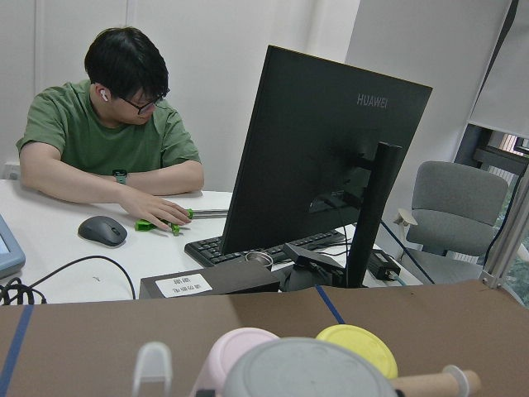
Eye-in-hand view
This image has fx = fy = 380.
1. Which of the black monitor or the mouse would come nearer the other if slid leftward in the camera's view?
The black monitor
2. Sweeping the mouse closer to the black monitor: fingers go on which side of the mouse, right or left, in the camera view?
Left
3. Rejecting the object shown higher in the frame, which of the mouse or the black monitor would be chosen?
The mouse
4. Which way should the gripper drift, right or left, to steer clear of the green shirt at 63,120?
Right
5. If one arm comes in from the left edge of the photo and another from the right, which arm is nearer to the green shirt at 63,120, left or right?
Left
